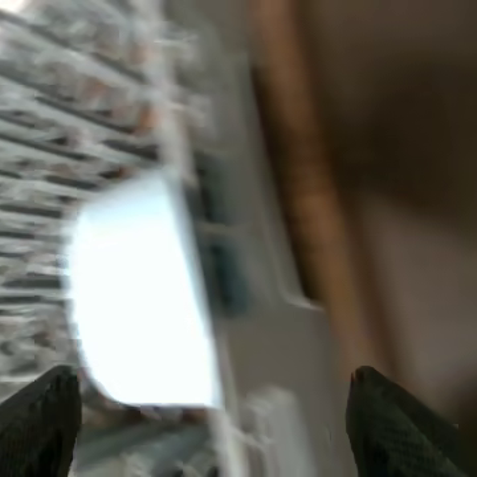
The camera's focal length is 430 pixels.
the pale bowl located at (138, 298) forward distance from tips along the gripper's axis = 6.1 cm
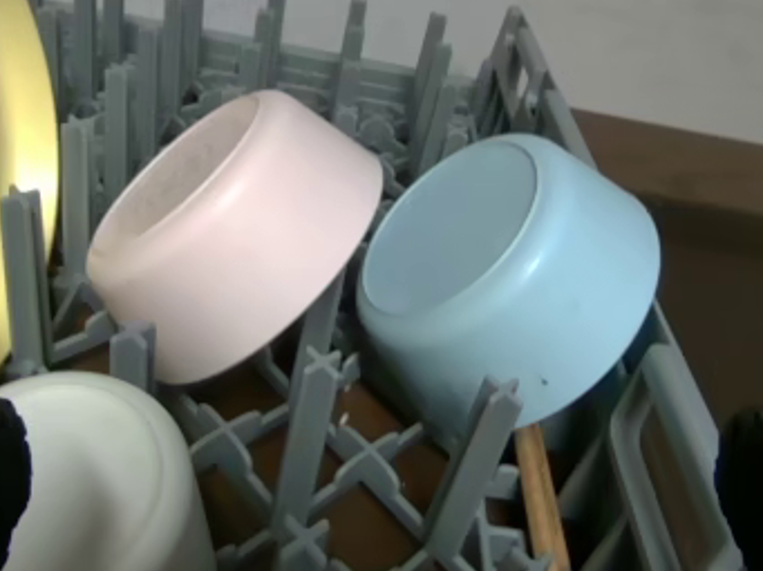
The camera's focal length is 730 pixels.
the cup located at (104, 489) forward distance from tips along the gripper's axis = 3.1 cm
